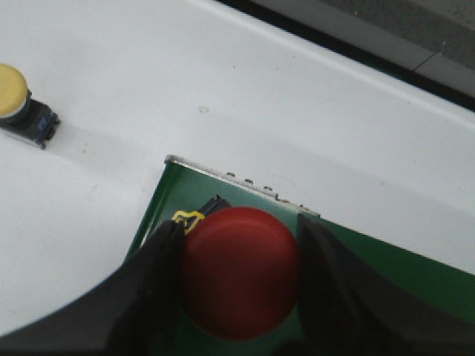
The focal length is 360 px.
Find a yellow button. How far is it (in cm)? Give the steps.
Pixel: (13, 88)
Endpoints: (14, 68), (14, 113)
Size in pixels = 113 − 68 = 45 px
Physical size ≈ 3.0 cm
Distance = focal length × physical size ÷ size in pixels = 360 × 3.0 ÷ 45 = 24.0 cm
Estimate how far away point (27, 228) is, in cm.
28.3
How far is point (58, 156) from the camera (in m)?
0.30
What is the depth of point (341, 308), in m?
0.08
